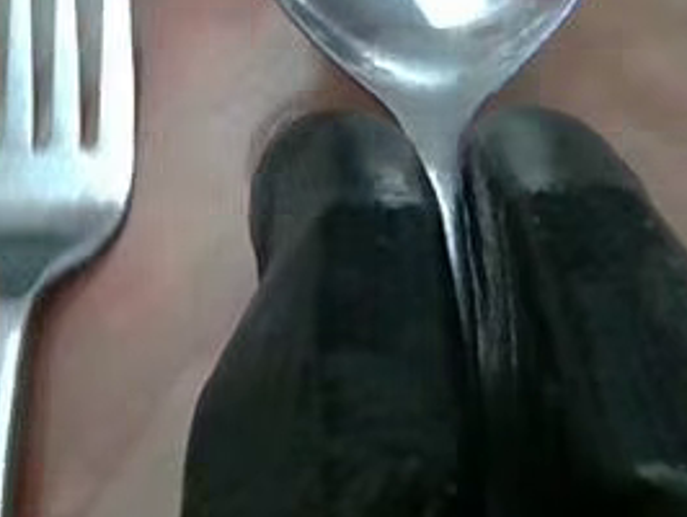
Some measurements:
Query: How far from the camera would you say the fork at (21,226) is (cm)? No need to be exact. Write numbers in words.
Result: Twelve centimetres.
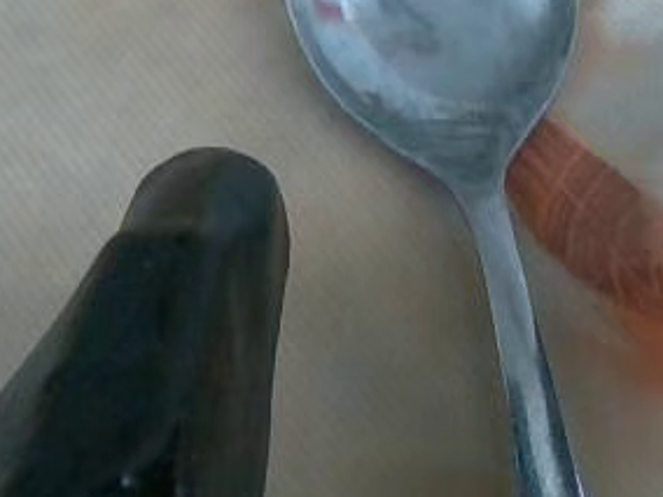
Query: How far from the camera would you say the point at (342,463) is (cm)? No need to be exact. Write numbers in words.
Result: Eleven centimetres.
